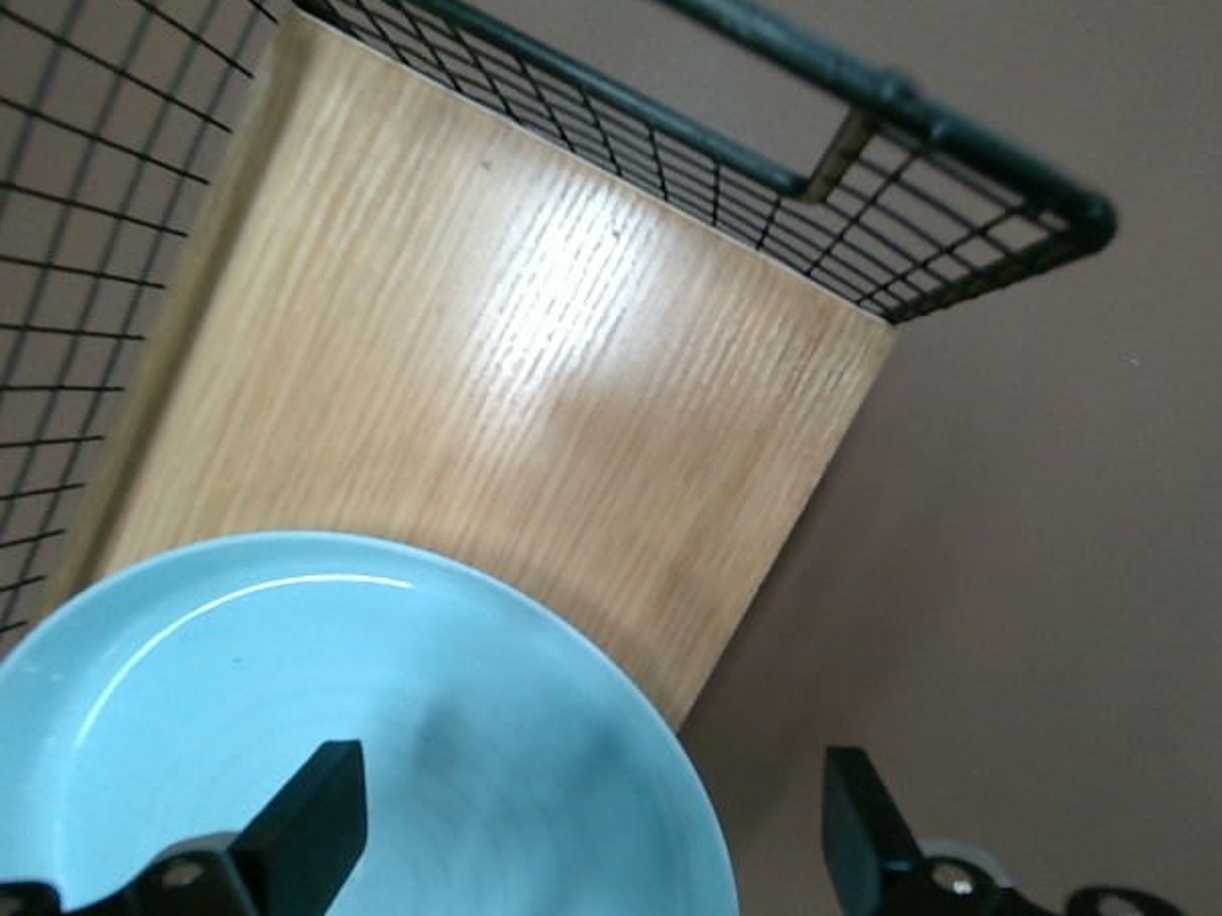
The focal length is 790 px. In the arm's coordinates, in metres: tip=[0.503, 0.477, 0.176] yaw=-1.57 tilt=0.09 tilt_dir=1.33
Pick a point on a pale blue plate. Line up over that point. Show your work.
Pale blue plate: pixel (542, 821)
Going straight down, the gripper lands at: (610, 738)
Error right in the picture ≈ -0.018 m
Error up in the picture ≈ -0.024 m
Picture right, in the arm's axes = (cos(yaw), sin(yaw)) = (cos(-1.57), sin(-1.57)) = (0.001, -1.000)
Picture up, in the arm's axes = (-sin(yaw), cos(yaw)) = (1.000, 0.001)
Move = error right × picture right + error up × picture up = -0.018 × (0.001, -1.000) + (-0.024) × (1.000, 0.001) = (-0.024, 0.018) m
Goal = tip + move = (0.503, 0.477) + (-0.024, 0.018) = (0.479, 0.495) m
Length of the move = √((-0.024)² + 0.018²) = 0.030 m
Lined up before moving (within 0.02 m)? 0.030 ≥ 0.02, so no
